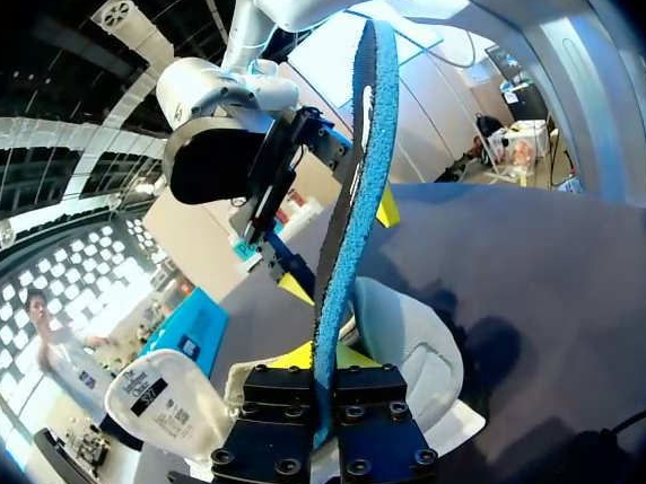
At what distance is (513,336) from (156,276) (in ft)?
15.53

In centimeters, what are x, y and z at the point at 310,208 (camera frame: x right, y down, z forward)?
(-9.6, -25.1, 175.8)

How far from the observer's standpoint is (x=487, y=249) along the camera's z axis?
8.51 inches

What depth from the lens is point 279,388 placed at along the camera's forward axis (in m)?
0.07

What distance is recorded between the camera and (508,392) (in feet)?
0.32

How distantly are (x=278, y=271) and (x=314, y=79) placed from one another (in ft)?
6.30

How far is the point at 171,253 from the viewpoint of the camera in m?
2.37

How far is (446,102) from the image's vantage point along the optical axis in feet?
6.36

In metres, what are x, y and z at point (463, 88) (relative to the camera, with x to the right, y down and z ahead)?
(1.523, -1.705, 1.876)

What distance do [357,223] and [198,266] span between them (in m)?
2.81

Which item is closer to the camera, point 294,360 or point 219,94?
point 294,360

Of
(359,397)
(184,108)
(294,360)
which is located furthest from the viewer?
(184,108)

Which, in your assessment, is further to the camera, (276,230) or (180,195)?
(276,230)

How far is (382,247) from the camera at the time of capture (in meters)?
0.39

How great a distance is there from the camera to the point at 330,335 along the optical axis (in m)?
0.07

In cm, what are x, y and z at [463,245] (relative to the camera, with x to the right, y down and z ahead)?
(16.8, 0.3, 25.1)

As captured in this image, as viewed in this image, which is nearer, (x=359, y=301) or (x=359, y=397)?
(x=359, y=397)

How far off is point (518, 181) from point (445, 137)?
3.252 ft

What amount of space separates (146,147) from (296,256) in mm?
7083

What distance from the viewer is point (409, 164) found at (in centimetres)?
208.0

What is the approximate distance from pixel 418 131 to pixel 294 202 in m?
1.41

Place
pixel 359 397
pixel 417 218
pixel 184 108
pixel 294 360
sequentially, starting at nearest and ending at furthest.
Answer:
1. pixel 359 397
2. pixel 294 360
3. pixel 184 108
4. pixel 417 218

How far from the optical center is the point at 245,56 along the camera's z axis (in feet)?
1.42
